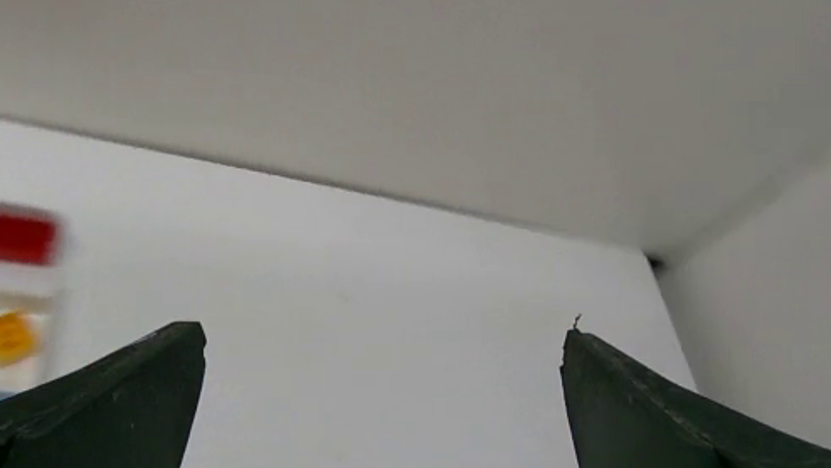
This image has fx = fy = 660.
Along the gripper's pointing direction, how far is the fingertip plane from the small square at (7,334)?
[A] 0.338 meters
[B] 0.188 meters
[B]
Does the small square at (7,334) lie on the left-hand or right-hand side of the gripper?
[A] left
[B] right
[A]
